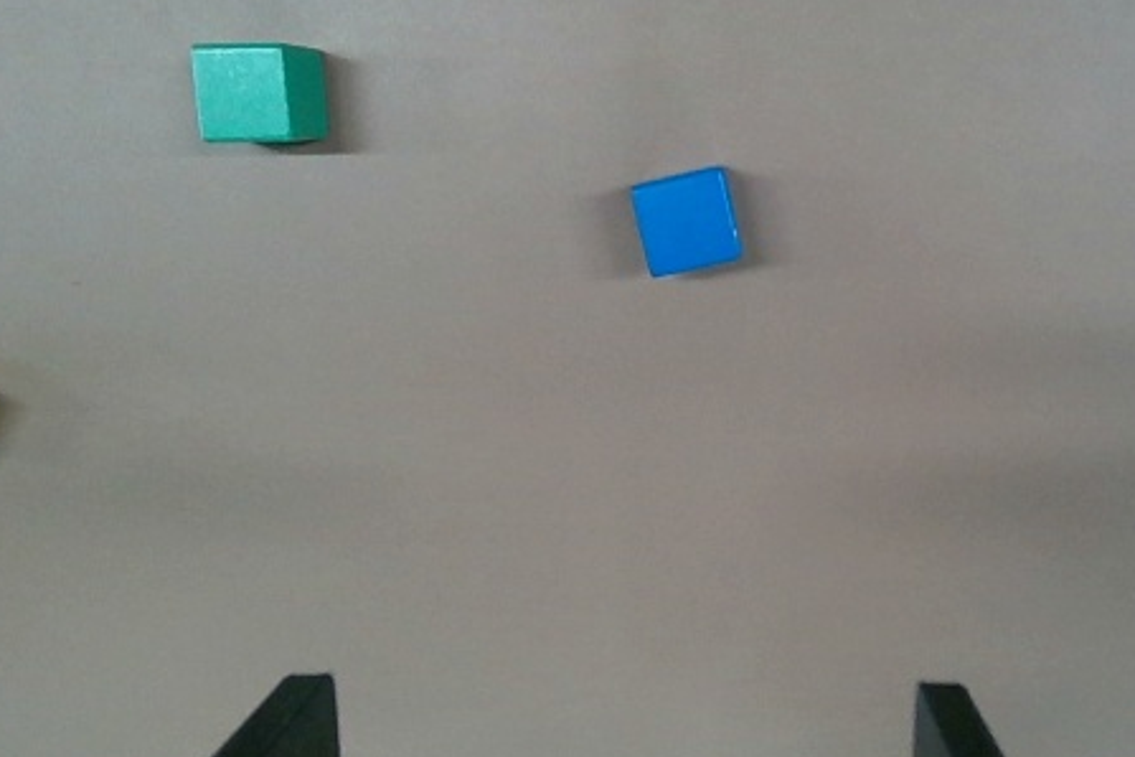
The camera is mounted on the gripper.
Question: If a pointer landed on the green block located at (257, 90) when it was meant for the blue block located at (686, 209), which direction would correct it, left or right?
Answer: right

Question: To get the green block located at (257, 90) sliding toward the blue block located at (686, 209), which side of it do I hit, left or right, camera view?
Answer: left

